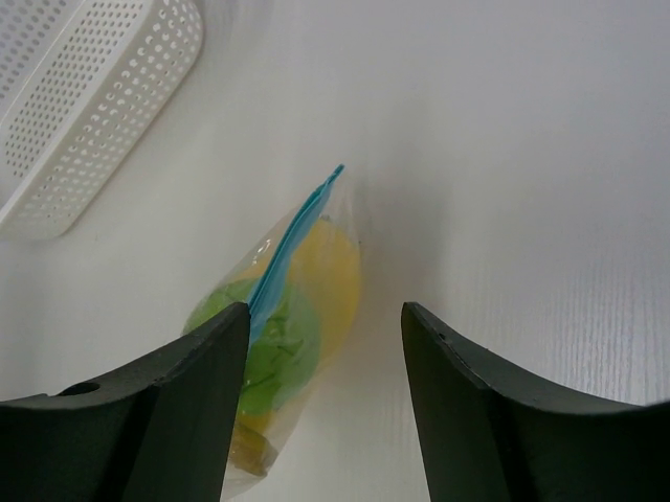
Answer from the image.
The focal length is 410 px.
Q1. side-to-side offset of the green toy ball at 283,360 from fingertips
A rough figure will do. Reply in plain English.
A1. Best guess: 0.02 meters to the left.

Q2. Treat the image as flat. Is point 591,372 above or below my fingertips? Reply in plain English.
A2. In the image, point 591,372 is below the fingertips.

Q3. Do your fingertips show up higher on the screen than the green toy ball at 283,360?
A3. Yes.

